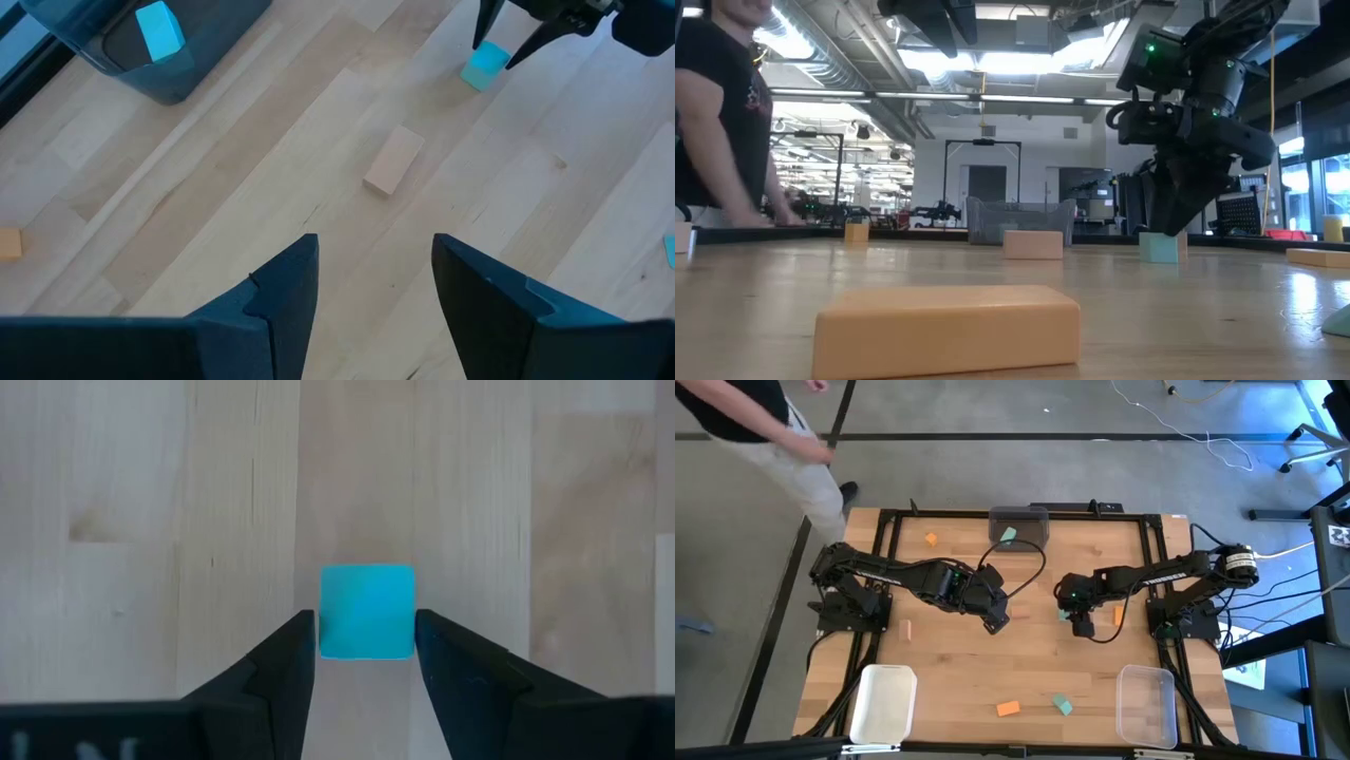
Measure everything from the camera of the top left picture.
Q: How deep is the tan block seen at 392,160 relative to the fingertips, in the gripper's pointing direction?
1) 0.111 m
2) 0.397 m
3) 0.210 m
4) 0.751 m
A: 3
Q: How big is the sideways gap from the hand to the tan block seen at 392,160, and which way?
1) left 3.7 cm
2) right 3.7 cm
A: 2
